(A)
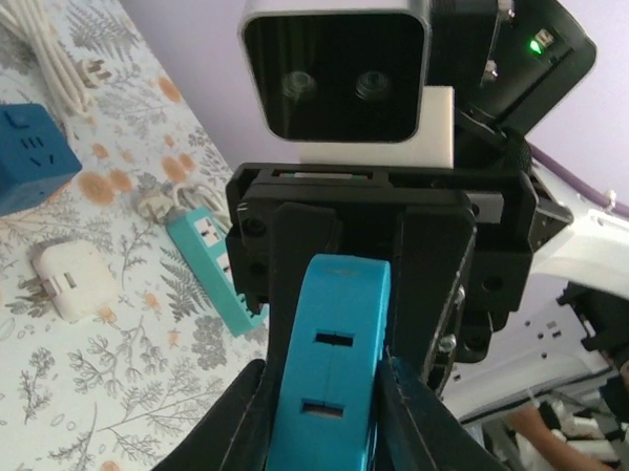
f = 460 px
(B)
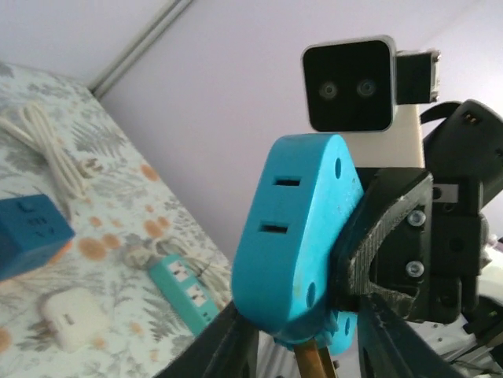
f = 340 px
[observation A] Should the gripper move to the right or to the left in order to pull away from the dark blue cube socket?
right
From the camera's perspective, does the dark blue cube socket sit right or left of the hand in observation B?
left
